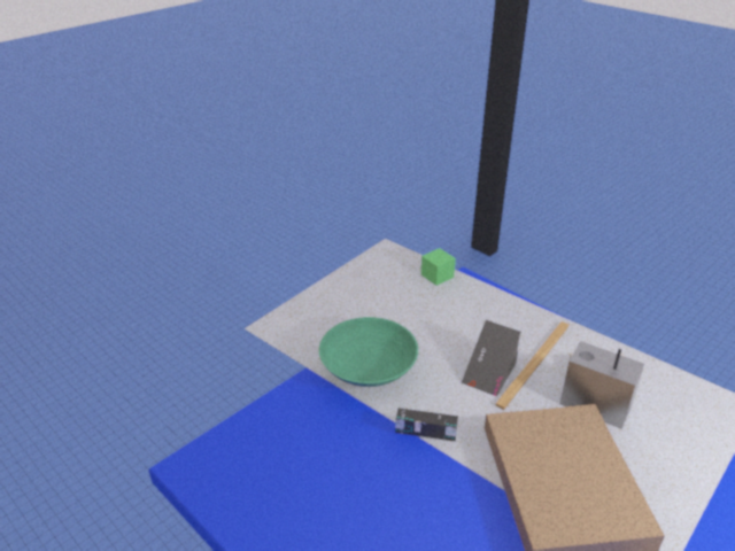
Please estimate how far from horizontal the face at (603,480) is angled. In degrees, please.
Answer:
0 deg
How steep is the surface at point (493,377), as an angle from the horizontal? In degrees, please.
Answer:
39 deg
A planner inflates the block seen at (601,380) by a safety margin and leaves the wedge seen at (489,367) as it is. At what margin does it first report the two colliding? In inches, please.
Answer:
3.0 inches
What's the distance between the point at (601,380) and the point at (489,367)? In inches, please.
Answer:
5.8 inches
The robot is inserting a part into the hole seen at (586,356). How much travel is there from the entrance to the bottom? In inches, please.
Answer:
0.2 inches
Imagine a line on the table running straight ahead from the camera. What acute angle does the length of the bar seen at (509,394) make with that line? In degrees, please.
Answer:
37 deg
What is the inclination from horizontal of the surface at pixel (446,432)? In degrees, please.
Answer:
89 deg
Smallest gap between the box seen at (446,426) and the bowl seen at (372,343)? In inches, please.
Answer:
1.6 inches
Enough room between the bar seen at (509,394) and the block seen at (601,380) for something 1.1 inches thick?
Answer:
Yes
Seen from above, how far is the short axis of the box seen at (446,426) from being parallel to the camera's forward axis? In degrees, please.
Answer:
11 deg
